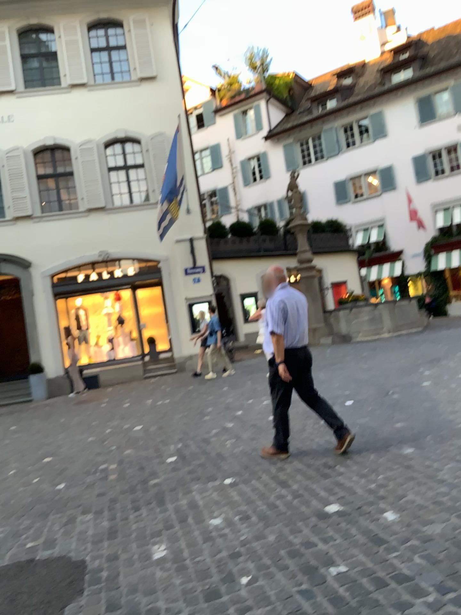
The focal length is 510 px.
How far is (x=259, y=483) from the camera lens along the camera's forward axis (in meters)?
3.78

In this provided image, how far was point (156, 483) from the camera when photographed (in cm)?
416

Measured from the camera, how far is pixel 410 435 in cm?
425

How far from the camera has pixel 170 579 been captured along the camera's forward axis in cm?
269

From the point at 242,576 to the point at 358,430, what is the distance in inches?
88.3

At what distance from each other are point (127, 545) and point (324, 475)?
145cm

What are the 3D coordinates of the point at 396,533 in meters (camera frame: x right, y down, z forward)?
(0.90, 1.25, 2.77)

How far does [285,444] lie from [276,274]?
4.84 ft

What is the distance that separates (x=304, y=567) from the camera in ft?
8.51

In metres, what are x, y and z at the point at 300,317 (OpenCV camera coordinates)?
(0.60, 0.14, 4.35)

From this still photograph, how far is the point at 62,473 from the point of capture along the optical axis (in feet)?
15.9

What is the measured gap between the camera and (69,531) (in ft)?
11.5

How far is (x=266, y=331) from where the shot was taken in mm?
4355

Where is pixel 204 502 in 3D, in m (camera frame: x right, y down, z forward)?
(-0.18, 1.41, 3.60)

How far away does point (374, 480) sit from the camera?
350cm
